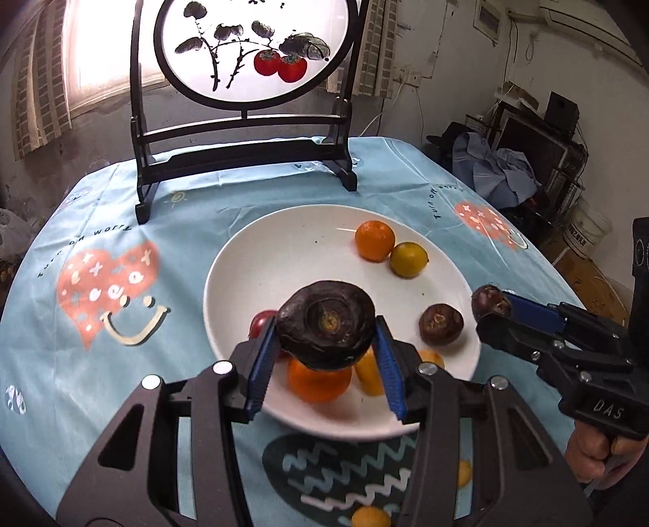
- Which would a lidar pulse from the camera bounce back from later: the black-framed round painted screen or the dark brown round fruit at x=327, y=324?
- the black-framed round painted screen
- For the longest reach from an image edge to the small dark fruit at x=441, y=323, should the arm enter from the right or left edge?
- left
- If the yellow citrus slid into the black-framed round painted screen, which way would the black-framed round painted screen get knocked from the camera's view, left or right?
- left
- Starting at the dark brown round fruit at x=327, y=324 in the picture, which horizontal direction leads toward the small dark fruit at x=441, y=323, right or left?
- right
- If the arm drove the camera straight at either of the dark brown round fruit at x=327, y=324 or the black-framed round painted screen at the same speed, which would leave less time to stop before impact?
- the dark brown round fruit
